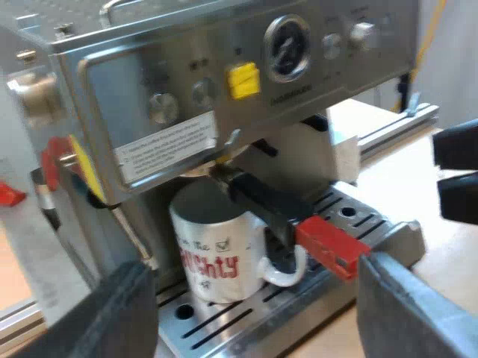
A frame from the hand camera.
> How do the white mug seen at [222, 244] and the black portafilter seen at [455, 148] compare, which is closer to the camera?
The black portafilter
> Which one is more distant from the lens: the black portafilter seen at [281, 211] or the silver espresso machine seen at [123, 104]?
The black portafilter
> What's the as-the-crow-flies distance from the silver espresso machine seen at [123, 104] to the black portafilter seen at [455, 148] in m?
0.195 m
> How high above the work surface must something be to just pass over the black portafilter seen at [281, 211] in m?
0.177 m
